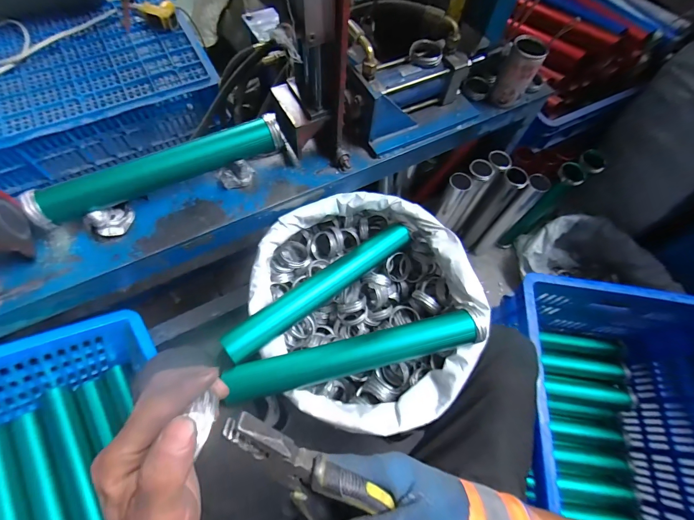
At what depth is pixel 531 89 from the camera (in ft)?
2.322

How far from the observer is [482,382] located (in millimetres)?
483

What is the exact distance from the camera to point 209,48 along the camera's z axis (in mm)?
1134

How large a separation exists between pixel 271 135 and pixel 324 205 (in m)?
0.145

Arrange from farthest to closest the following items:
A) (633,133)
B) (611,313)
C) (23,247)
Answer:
(633,133)
(611,313)
(23,247)

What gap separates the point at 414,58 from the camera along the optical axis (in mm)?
595

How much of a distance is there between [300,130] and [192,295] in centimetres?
64.4

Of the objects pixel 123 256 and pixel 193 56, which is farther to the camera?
pixel 193 56

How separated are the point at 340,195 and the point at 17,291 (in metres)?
0.502

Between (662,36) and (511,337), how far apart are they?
0.904 m

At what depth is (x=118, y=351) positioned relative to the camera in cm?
69.5

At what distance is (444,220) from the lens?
0.918m

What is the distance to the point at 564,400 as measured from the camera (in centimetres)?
82.5

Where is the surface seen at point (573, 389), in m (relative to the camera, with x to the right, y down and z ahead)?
(0.560, 0.319, 0.806)

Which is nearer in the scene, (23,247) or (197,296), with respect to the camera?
(23,247)

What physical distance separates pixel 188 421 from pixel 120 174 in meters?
0.455

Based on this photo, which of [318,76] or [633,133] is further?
[633,133]

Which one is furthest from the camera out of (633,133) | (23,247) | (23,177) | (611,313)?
(633,133)

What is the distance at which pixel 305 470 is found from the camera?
0.222 meters

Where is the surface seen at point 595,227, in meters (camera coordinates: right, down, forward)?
(0.702, -0.093, 0.922)

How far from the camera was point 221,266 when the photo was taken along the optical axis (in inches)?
36.98

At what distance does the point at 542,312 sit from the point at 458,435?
48.8 cm

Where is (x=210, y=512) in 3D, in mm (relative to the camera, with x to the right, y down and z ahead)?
(-162, 300, 388)
